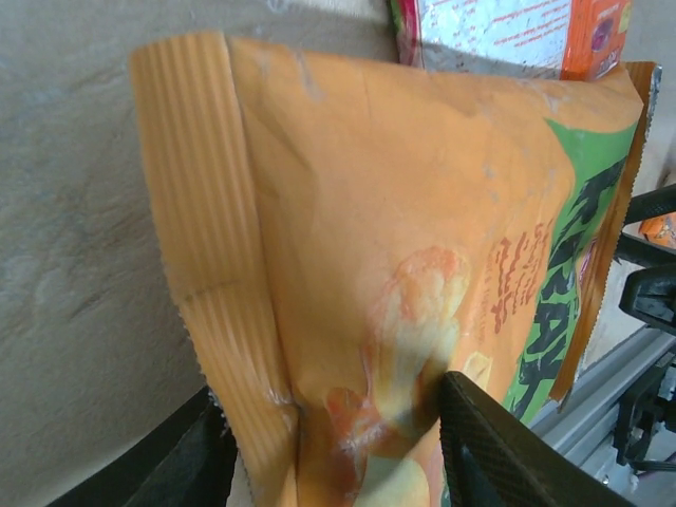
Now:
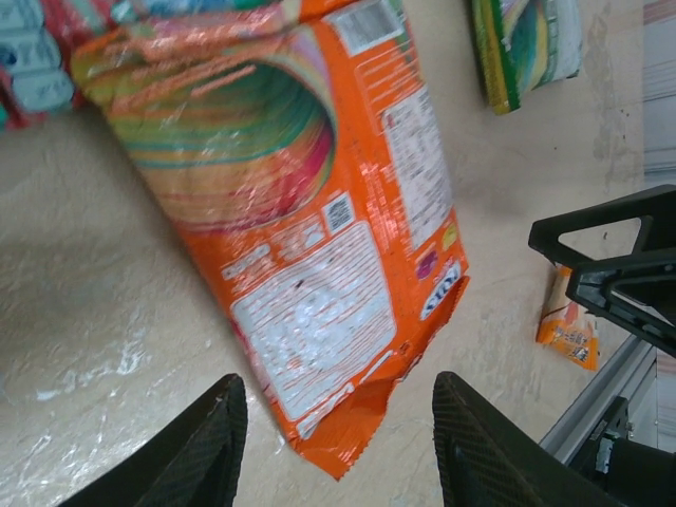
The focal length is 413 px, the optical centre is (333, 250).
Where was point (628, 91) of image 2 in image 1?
out of view
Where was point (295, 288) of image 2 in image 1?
out of view
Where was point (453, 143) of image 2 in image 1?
out of view
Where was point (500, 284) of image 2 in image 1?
hidden
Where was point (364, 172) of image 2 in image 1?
out of view
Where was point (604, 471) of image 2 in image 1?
[667, 398]
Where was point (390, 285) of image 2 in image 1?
[571, 29]
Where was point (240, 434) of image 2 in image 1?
on the gripper
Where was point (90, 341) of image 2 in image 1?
out of view
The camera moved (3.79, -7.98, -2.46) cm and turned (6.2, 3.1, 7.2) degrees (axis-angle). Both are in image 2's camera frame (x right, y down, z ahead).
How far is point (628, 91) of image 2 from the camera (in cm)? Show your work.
In image 1: out of view, so can't triangulate
Depth ≈ 49.7 cm
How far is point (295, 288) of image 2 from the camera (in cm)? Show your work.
In image 1: out of view, so can't triangulate
Depth ≈ 14.2 cm
